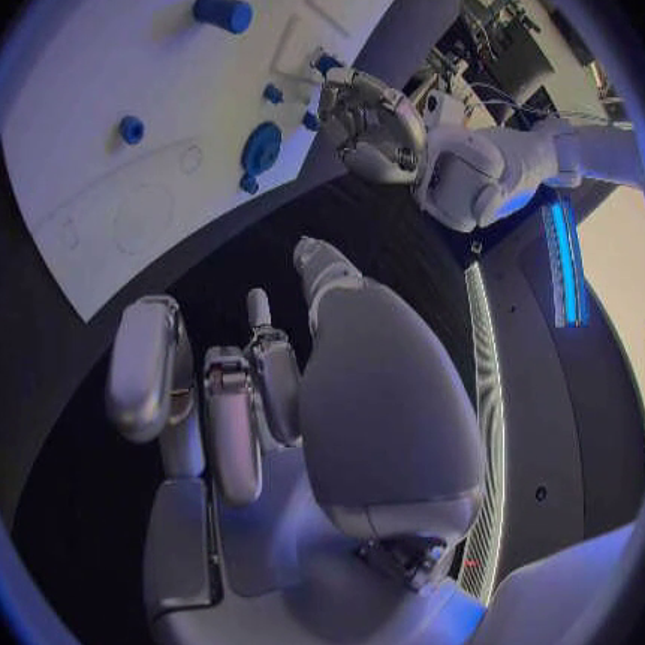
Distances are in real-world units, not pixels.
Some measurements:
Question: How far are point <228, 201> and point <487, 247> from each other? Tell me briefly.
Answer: Roughly 3076mm.

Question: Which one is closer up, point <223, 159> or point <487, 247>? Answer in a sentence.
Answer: Point <223, 159> is nearer.

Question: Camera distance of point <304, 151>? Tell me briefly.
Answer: About 325mm from the camera.

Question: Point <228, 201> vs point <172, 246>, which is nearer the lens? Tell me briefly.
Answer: Point <172, 246>, it seems.

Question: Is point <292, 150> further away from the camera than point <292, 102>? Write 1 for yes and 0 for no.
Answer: 1

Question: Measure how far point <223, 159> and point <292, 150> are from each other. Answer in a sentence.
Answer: That's roughly 151mm.

